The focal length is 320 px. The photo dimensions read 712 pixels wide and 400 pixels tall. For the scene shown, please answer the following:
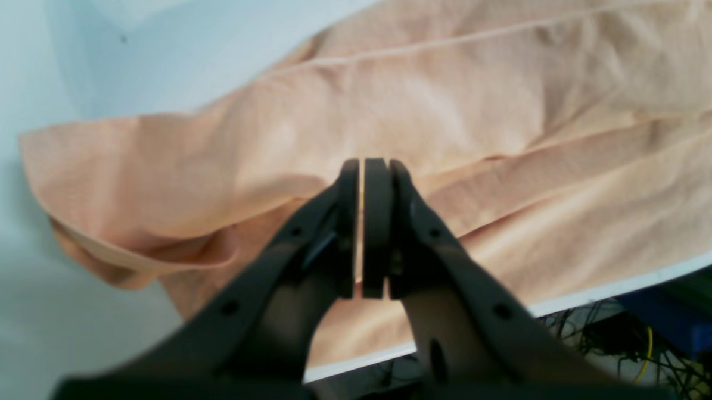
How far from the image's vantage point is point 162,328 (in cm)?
18.6

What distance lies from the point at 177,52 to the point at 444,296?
166 mm

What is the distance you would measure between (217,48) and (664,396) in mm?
187

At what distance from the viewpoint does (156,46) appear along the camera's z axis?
0.16 metres

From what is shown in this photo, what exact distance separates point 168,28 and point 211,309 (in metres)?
0.15

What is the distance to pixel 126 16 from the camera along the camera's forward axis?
160mm

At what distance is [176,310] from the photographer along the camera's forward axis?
0.18 m

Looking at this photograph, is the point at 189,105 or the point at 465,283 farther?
the point at 189,105

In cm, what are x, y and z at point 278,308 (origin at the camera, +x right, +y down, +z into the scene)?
(-1.6, 2.3, 6.9)

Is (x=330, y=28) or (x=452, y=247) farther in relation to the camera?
(x=330, y=28)

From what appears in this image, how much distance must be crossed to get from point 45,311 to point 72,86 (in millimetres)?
133

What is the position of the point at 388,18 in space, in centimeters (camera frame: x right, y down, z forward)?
(1.6, -8.7, 15.4)

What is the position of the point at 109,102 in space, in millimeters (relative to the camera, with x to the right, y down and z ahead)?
(-125, -50, 168)

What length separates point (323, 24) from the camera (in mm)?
152

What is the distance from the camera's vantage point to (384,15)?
0.503 ft

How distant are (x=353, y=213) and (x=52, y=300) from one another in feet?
0.69

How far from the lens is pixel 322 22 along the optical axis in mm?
153

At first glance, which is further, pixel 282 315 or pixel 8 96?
pixel 8 96

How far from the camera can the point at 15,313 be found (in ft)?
0.65

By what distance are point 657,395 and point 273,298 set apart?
6.2 cm

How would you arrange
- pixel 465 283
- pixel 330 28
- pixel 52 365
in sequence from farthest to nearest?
1. pixel 52 365
2. pixel 330 28
3. pixel 465 283

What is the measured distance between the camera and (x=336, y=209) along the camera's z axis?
0.09 m

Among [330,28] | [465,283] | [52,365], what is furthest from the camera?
[52,365]
